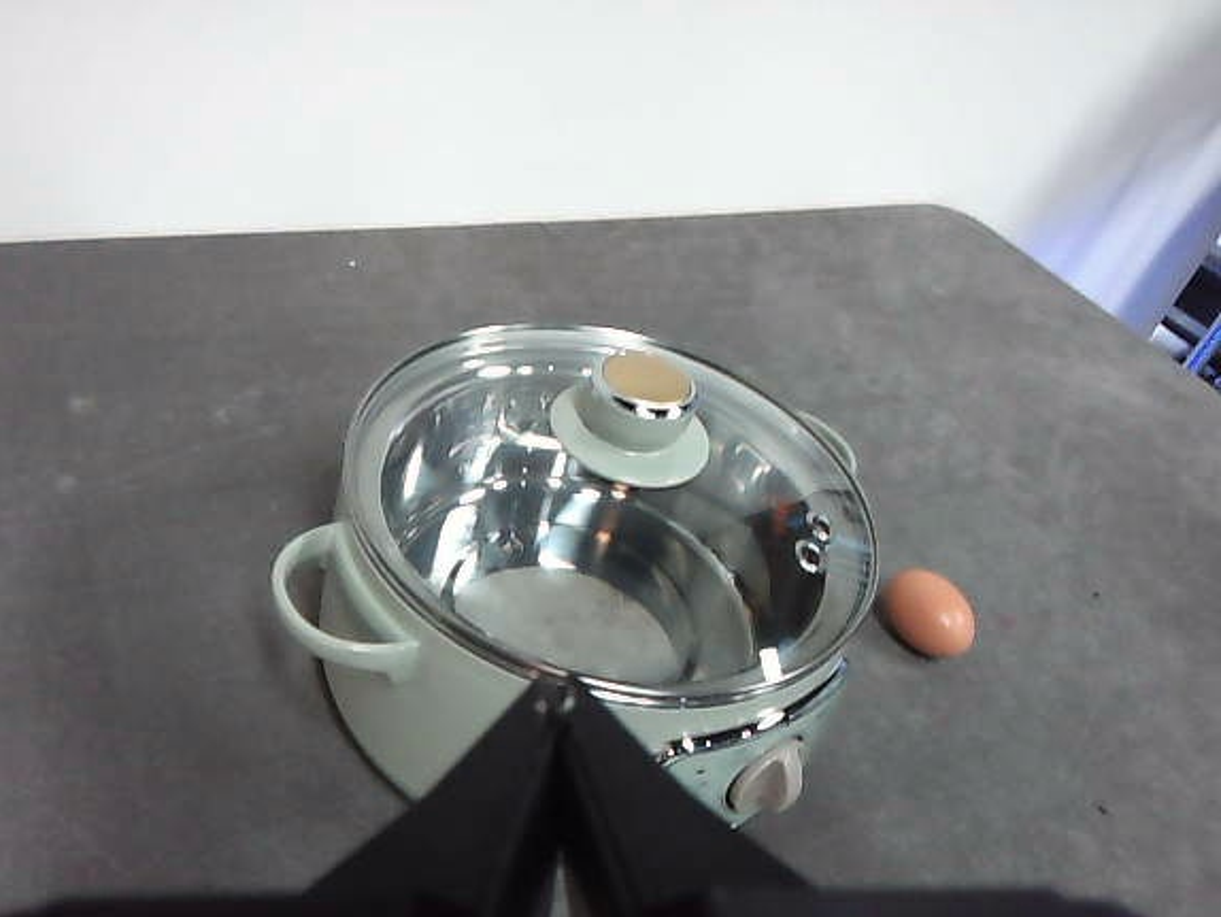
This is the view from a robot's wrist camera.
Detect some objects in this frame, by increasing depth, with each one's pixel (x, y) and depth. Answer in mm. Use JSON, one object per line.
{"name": "glass pot lid", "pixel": [626, 515], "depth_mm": 525}
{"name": "brown egg", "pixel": [930, 613], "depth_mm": 565}

